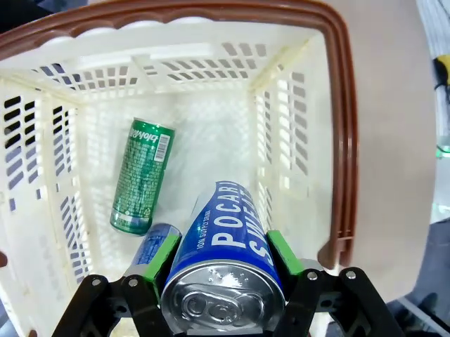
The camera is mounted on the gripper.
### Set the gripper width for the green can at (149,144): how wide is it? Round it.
5 cm.

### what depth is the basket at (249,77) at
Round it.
25 cm.

